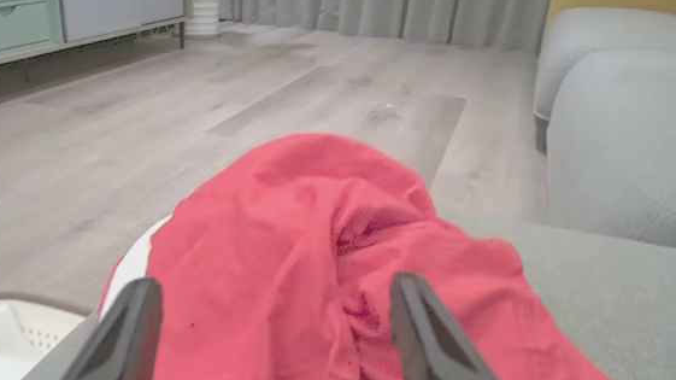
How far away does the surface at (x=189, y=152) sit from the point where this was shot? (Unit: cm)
169.4 cm
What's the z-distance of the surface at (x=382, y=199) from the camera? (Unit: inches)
12.8 in
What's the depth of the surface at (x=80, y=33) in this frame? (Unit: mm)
2282 mm
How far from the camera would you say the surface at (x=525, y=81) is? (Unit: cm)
298.2 cm
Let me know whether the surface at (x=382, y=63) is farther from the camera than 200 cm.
yes
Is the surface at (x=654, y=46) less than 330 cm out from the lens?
yes
